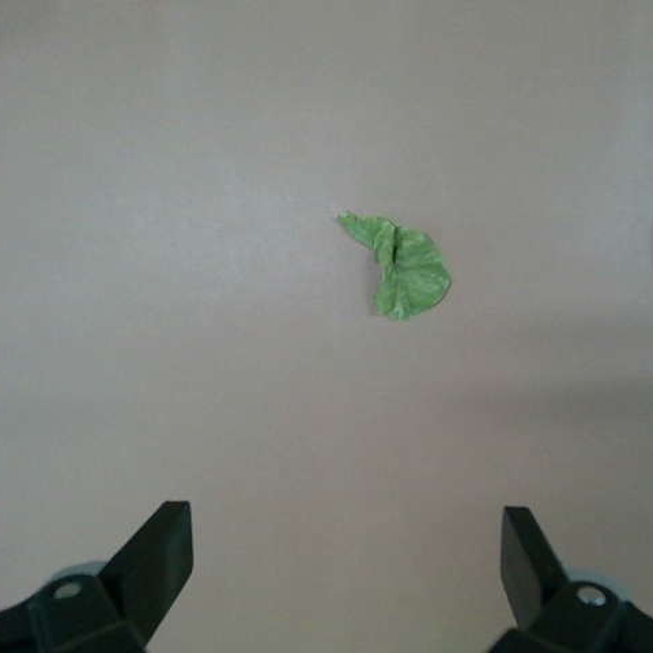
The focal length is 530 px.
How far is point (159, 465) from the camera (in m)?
0.667
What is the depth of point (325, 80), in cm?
60.3
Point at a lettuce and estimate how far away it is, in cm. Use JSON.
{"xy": [403, 265], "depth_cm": 61.1}
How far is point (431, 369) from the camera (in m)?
0.634
